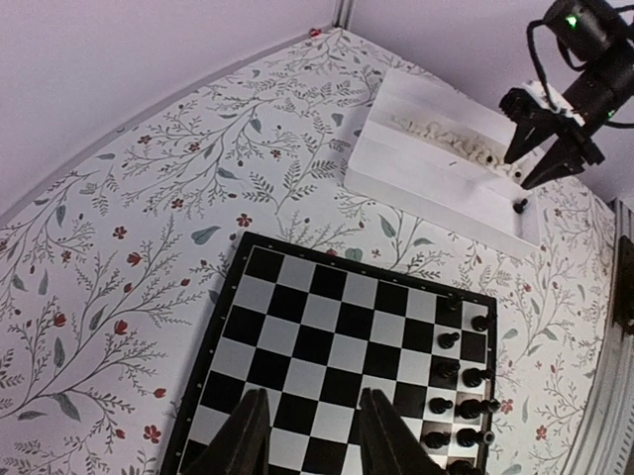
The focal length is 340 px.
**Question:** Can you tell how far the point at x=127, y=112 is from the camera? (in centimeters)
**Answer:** 43.1 cm

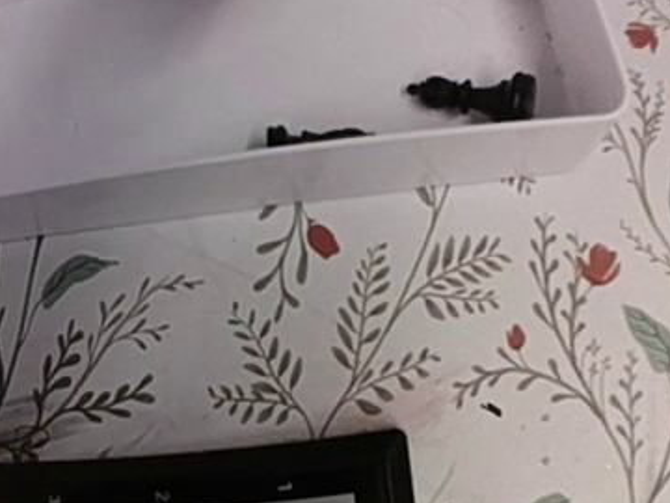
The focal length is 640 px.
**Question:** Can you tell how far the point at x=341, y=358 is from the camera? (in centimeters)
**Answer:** 17.0 cm

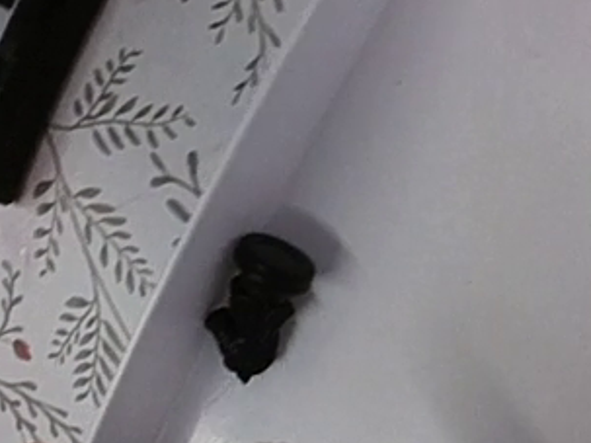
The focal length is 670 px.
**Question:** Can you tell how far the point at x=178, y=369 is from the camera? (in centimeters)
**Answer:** 15.0 cm

